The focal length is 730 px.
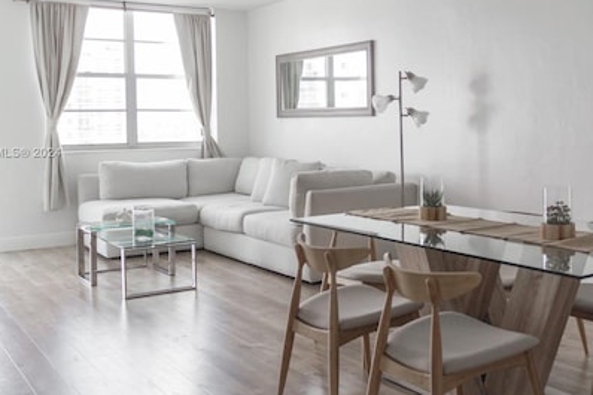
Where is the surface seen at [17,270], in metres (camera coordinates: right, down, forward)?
(-2.32, 0.60, 6.31)

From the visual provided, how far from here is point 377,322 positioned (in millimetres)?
2936

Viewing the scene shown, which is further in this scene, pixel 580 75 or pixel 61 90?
pixel 61 90

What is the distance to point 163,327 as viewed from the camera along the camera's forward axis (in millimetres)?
4448

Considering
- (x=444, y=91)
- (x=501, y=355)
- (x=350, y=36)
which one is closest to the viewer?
(x=501, y=355)

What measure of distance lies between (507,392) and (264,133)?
5.38 metres

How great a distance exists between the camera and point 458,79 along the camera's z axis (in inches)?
208

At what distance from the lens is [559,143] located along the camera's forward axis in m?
4.53

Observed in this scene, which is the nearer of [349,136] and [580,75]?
[580,75]

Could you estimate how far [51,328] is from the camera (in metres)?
4.49

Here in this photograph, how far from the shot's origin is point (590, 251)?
260cm

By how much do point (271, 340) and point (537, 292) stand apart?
67.3 inches

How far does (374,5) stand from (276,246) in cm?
220

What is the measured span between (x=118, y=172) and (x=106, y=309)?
2.53 meters

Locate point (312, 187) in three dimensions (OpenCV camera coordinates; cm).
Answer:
(12, -8, 540)

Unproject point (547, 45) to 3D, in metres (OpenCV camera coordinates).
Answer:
(1.62, -0.98, 4.55)

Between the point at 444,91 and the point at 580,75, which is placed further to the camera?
the point at 444,91

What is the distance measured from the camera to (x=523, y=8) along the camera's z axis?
4694 millimetres

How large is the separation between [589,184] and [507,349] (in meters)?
2.24

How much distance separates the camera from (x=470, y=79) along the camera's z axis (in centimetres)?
517

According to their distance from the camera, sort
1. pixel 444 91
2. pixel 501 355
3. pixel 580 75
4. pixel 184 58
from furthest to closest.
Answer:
pixel 184 58
pixel 444 91
pixel 580 75
pixel 501 355

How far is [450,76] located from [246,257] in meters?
2.27

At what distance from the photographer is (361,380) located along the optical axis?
134 inches
